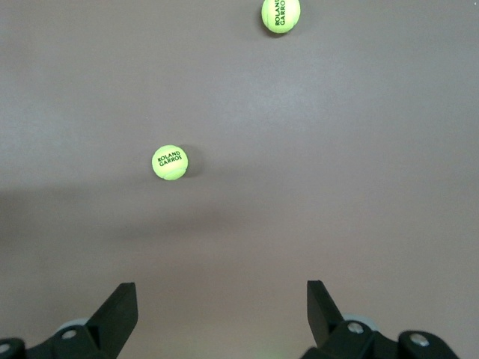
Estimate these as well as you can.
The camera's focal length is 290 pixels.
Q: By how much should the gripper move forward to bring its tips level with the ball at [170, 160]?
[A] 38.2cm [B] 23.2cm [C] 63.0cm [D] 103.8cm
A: A
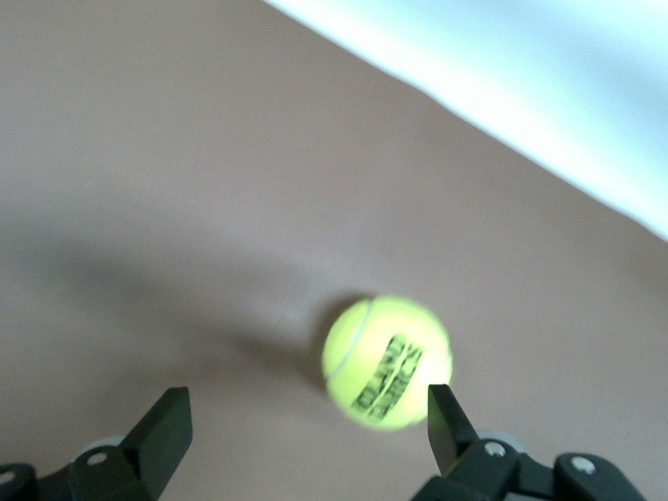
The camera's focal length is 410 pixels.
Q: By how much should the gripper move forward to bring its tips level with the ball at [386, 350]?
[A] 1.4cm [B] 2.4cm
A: B
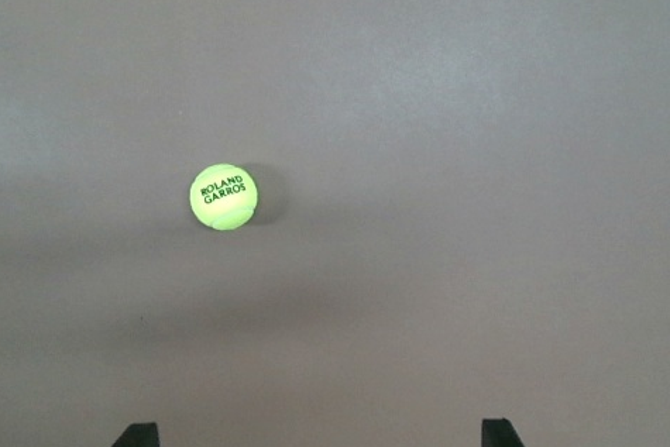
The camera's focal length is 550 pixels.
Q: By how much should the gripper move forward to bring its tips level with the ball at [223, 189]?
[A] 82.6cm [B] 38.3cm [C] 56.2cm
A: B
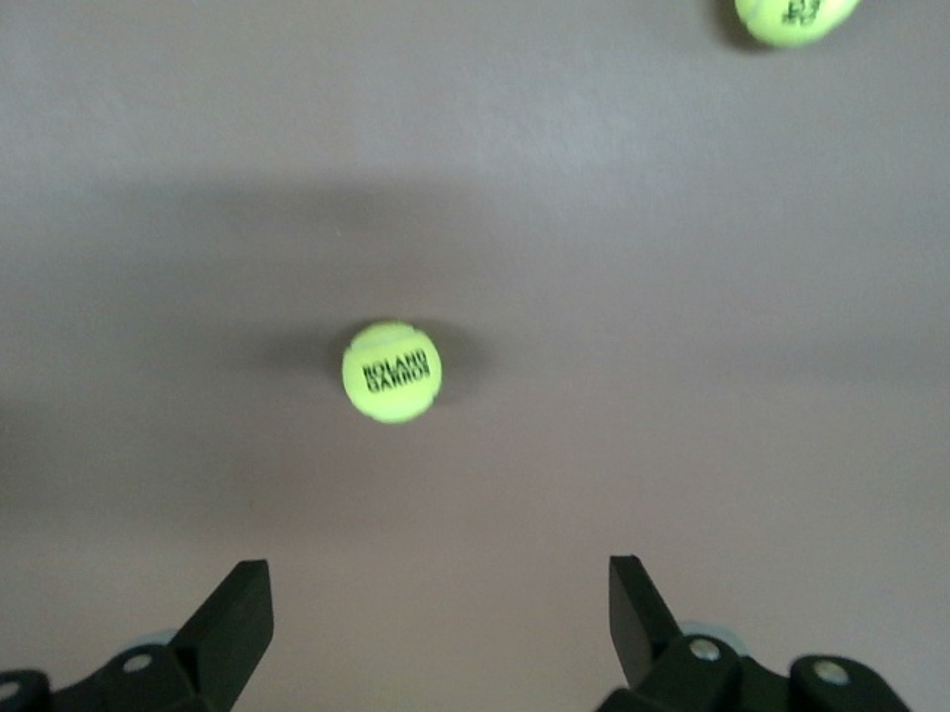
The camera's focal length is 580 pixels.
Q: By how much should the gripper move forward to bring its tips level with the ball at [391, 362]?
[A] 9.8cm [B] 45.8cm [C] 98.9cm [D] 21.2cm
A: D
